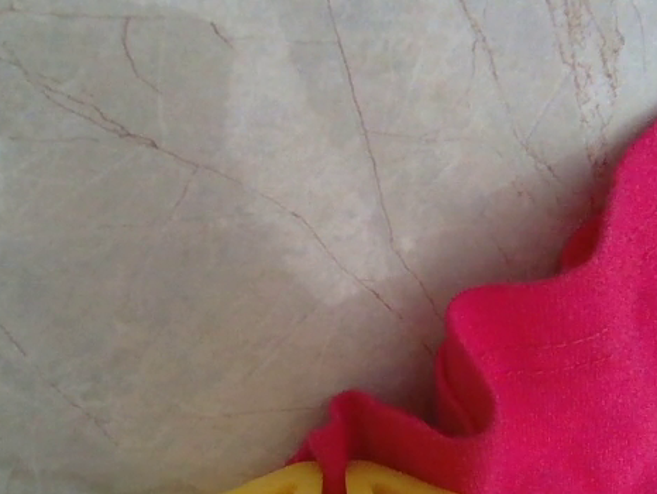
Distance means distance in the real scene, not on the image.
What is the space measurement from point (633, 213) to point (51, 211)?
91mm

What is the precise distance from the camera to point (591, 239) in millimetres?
96

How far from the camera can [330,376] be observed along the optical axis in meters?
0.09

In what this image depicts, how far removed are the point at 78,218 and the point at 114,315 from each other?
0.01 meters

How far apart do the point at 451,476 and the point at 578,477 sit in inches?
1.68

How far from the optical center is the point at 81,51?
67 millimetres

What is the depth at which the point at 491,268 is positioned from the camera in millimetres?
94

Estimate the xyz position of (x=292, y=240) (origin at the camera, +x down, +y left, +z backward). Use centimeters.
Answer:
(-0.1, 0.5, -8.1)

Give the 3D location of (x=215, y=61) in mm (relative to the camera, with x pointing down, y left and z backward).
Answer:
(-24, 15, -72)

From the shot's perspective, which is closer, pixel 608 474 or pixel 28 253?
pixel 28 253

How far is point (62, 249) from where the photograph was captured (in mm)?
71

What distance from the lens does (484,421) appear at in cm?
8.0

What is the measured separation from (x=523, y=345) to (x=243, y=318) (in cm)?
4.6

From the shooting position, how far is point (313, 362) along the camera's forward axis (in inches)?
3.42

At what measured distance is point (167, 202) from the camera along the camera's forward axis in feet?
0.24

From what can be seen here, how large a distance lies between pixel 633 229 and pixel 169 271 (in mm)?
77

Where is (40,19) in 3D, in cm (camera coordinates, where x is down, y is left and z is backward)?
(-2.6, 3.3, -6.5)

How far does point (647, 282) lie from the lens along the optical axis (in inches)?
3.92

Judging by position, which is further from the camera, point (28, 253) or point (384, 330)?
point (384, 330)

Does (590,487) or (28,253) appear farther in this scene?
(590,487)
